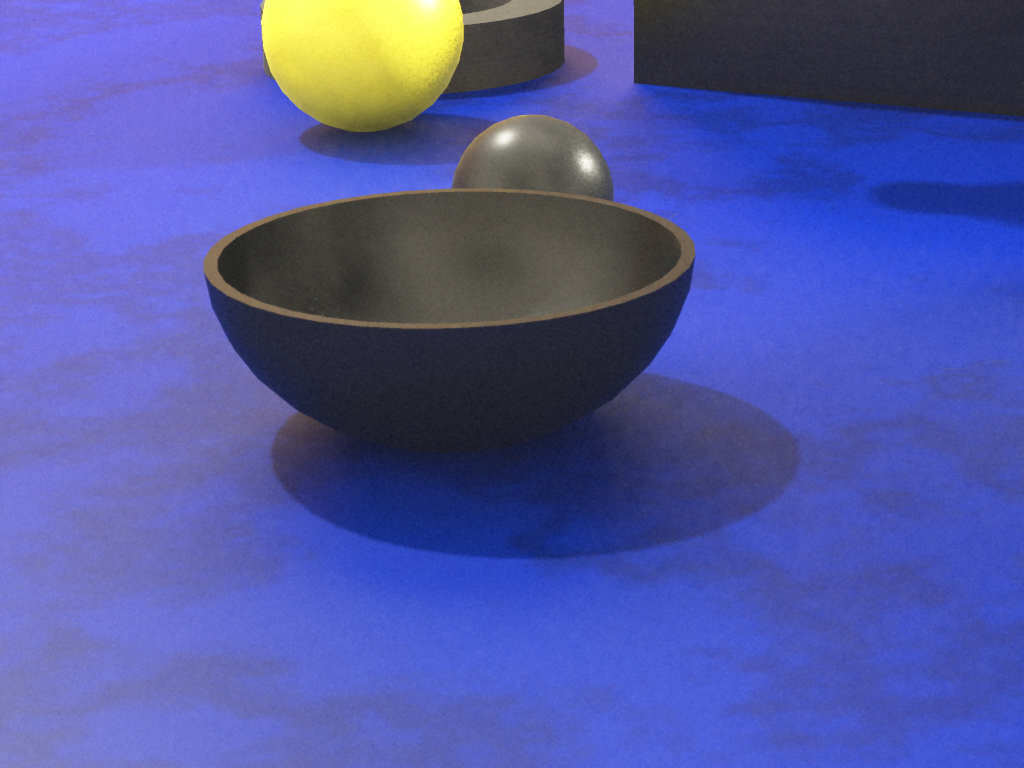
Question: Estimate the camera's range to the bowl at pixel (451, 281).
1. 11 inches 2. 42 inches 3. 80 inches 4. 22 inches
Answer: 4

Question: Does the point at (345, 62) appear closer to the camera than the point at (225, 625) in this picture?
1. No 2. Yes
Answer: 1

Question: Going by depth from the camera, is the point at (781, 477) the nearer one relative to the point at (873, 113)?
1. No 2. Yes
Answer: 2

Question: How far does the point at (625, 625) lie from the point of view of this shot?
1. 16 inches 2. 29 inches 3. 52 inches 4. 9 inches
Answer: 1

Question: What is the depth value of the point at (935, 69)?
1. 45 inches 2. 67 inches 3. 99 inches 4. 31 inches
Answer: 4

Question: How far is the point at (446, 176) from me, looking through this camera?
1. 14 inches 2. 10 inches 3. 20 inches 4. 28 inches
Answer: 4

